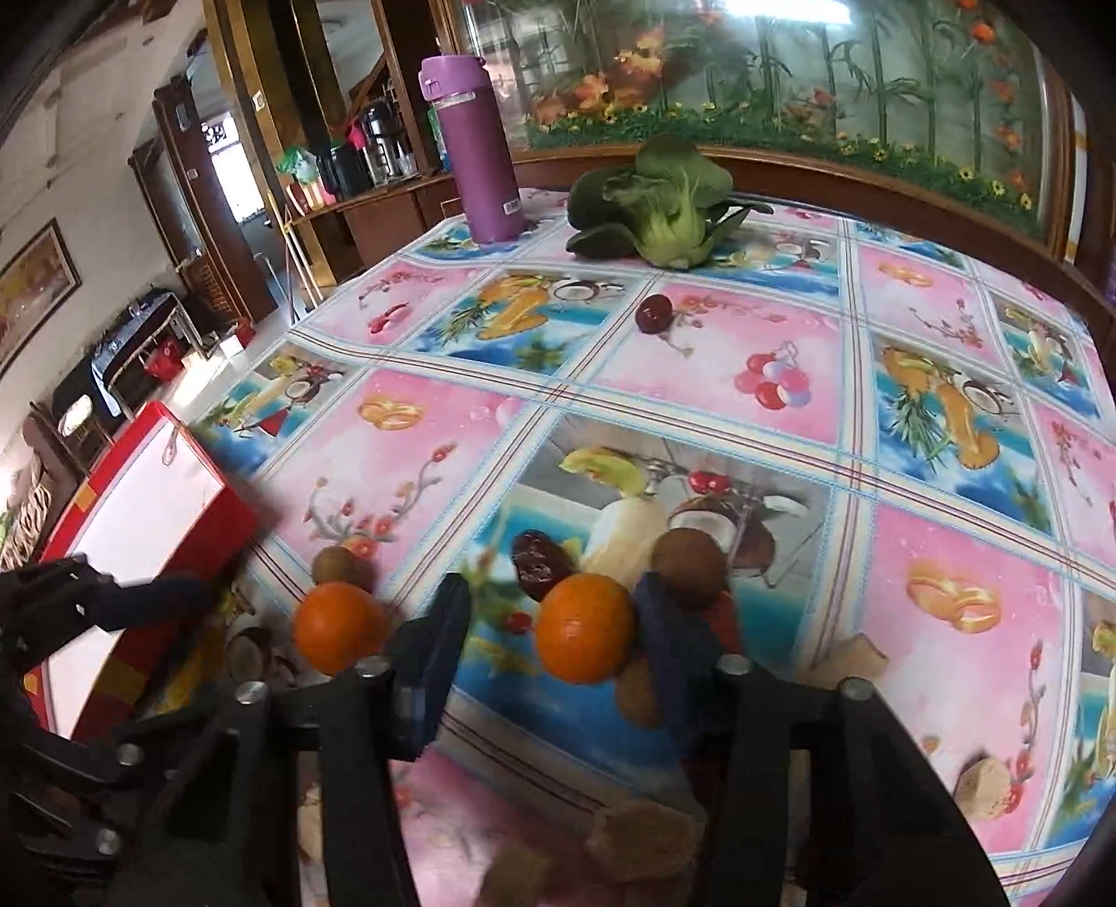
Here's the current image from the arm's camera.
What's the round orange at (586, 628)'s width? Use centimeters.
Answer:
2.7 centimeters.
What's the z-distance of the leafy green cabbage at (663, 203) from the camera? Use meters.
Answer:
0.248 meters.
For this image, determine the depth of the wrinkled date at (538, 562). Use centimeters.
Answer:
13.6 centimeters.
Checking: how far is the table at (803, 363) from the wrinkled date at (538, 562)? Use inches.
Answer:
6.9 inches.
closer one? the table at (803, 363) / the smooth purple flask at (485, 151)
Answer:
The table.
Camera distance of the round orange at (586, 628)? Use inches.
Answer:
4.1 inches.
